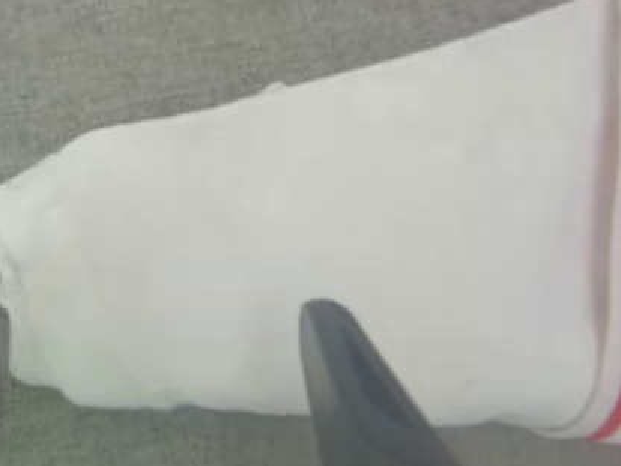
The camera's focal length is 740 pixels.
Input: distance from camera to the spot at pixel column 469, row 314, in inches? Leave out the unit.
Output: 5.3
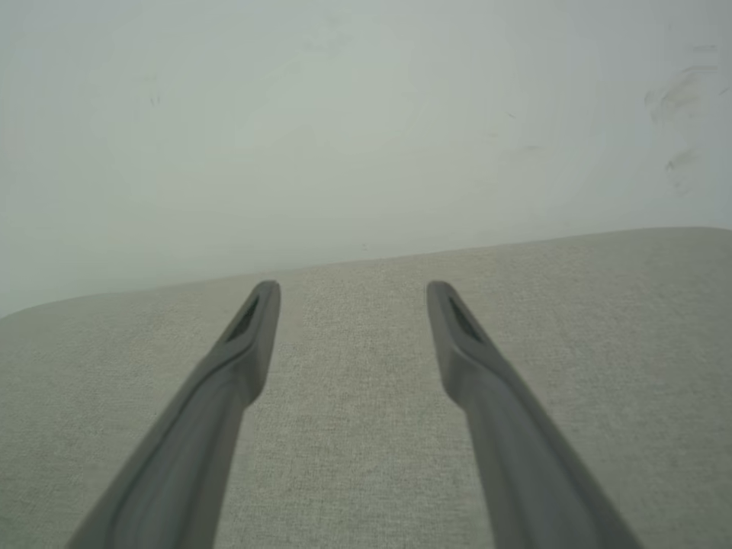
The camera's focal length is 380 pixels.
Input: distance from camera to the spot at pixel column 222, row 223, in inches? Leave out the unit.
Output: 25.4
